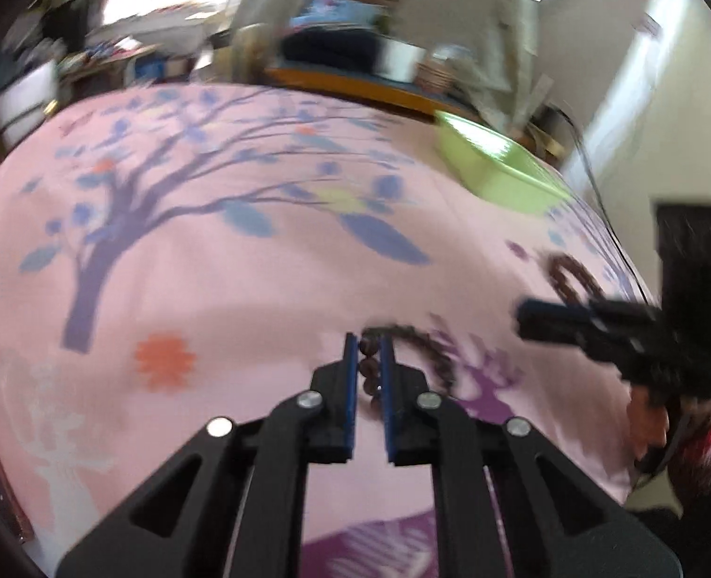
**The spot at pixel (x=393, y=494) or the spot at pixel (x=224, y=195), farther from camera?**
The spot at pixel (x=224, y=195) is more distant.

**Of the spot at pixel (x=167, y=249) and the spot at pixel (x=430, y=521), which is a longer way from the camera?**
Looks like the spot at pixel (x=167, y=249).

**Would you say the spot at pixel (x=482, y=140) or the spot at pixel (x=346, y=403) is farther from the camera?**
My answer is the spot at pixel (x=482, y=140).

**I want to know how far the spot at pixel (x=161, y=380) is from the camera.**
10.7 cm.

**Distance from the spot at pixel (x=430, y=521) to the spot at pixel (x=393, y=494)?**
Close to 2.6 cm.

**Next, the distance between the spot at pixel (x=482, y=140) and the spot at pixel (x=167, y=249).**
Estimated: 43.5 cm.

